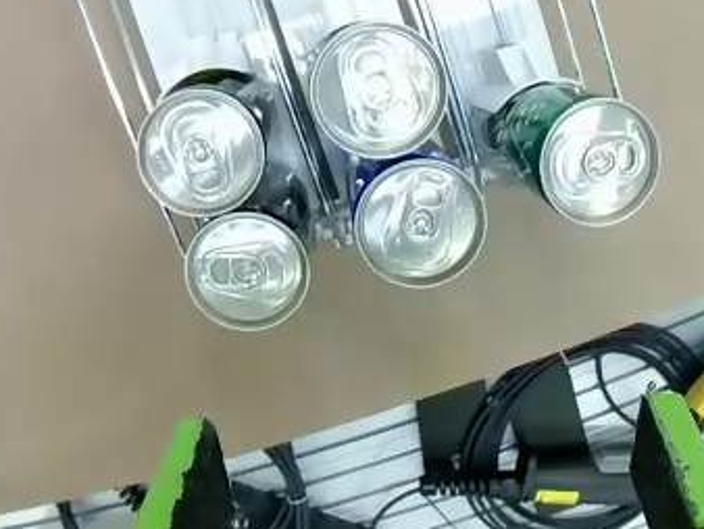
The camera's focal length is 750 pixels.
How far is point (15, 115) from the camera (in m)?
0.403
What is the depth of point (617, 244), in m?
0.451
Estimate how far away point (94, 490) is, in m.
0.467
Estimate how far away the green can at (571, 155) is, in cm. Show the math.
Actual size ≈ 5.1 cm
Edge pixels: (536, 191), (625, 102)
Size in pixels = √((625 − 536)² + (191 − 102)²) = 126 px
Depth = focal length × actual size ÷ size in pixels = 750 × 5.1 ÷ 126 = 30.4 cm
